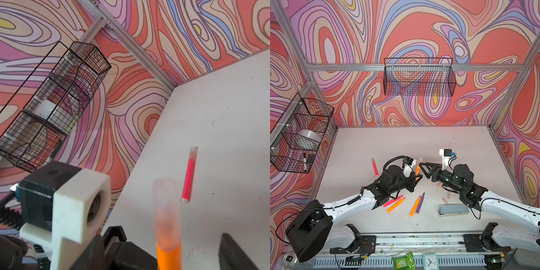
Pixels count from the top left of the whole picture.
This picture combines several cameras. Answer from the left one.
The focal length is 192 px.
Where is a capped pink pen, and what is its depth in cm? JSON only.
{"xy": [189, 174], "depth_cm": 44.5}
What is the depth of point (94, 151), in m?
0.699
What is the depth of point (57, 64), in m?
0.616
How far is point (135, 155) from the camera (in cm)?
77.8
